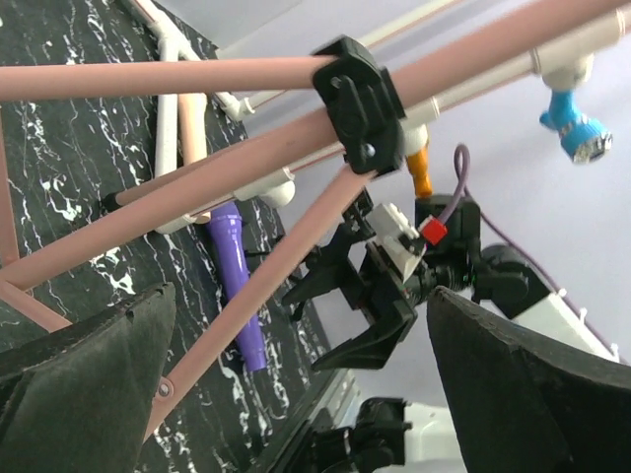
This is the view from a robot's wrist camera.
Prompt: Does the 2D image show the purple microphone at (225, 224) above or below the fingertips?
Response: Above

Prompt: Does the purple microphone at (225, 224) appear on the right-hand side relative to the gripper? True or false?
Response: False

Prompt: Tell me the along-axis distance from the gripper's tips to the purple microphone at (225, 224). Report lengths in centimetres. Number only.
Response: 30.1

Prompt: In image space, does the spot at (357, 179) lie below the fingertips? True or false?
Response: False

